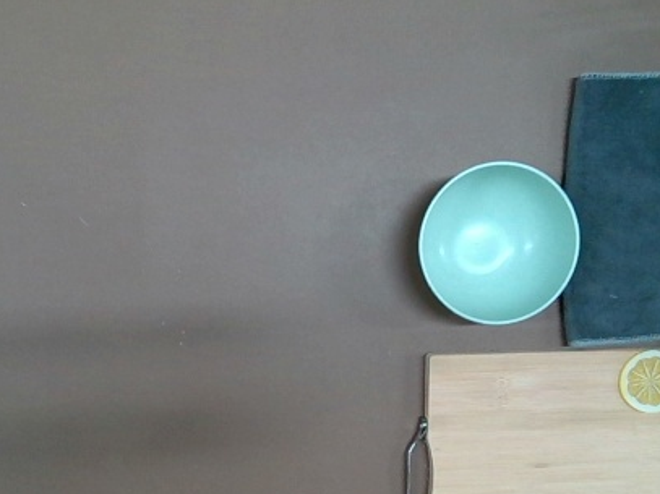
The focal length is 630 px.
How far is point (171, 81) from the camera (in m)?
0.548
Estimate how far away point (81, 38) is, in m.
0.543
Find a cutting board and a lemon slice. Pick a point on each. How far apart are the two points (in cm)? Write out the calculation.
Cutting board: pixel (555, 483), depth ≈ 58.5 cm
Lemon slice: pixel (652, 383), depth ≈ 57.0 cm
Difference in the image plane ≈ 12.7 cm
Depth difference = 58.5 - 57.0 = 1.5 cm
Total distance = sqrt(difference in the image plane^2 + depth difference^2) = sqrt(12.7^2 + 1.5^2) = 12.8 cm
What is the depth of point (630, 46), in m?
0.546
